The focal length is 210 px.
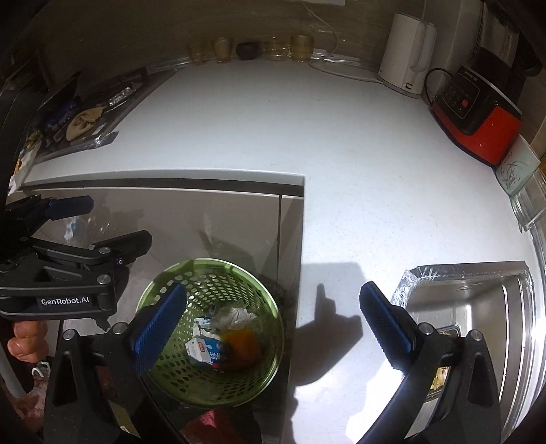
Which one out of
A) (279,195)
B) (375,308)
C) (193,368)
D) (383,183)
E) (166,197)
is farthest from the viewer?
(193,368)

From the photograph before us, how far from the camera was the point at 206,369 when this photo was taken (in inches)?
15.46

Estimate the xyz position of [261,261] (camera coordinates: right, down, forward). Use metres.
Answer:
(-0.028, 0.094, 0.527)

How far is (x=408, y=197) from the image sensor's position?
0.228 m

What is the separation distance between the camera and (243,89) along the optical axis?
0.380 meters

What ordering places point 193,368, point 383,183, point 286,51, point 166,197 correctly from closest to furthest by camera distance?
point 383,183, point 166,197, point 193,368, point 286,51

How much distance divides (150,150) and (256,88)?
25.7 centimetres

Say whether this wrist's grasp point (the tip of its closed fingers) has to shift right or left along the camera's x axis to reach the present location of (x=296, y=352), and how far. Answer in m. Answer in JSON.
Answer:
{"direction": "right", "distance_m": 0.019}

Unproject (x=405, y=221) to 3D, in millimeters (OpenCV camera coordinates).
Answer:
(155, -3, 210)

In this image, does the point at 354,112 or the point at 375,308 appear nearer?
the point at 375,308

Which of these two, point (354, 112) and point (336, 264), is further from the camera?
point (354, 112)

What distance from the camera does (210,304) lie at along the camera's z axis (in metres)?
0.517

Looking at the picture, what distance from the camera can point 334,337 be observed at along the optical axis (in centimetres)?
15.4

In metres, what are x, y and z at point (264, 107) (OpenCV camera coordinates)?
(-0.013, -0.207, 0.332)

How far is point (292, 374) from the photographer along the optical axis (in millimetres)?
139

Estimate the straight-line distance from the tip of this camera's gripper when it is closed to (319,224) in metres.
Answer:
0.100

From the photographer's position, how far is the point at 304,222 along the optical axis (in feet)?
0.691

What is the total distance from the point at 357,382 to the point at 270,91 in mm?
481

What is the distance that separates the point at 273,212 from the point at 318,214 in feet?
0.421

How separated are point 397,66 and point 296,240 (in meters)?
0.546

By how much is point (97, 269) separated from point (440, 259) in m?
0.303

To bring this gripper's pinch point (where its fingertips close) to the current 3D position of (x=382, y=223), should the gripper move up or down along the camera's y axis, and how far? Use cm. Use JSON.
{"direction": "up", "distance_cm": 3.8}

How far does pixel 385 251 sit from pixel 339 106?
0.969ft

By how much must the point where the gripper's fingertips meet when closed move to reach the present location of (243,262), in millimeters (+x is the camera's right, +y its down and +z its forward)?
(-78, 64, 415)

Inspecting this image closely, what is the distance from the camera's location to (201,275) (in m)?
0.388

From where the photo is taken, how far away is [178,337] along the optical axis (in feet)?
1.343

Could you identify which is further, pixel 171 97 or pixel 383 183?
pixel 171 97
